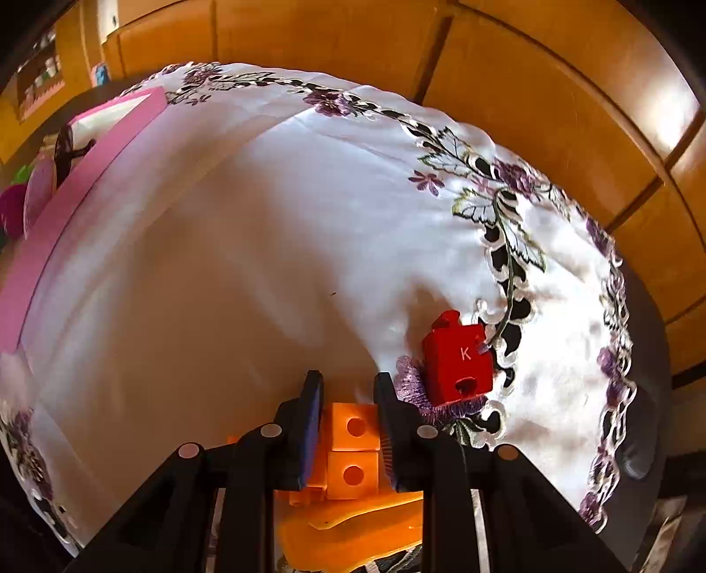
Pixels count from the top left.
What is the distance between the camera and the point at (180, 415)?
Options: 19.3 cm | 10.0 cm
10.0 cm
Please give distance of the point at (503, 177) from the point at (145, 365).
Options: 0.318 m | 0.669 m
0.318 m
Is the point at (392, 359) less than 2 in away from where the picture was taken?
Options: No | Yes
No
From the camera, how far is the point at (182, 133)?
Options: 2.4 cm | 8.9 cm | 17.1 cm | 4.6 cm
17.1 cm
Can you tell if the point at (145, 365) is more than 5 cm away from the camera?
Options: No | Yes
Yes
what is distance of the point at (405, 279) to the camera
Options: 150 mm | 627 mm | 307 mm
150 mm
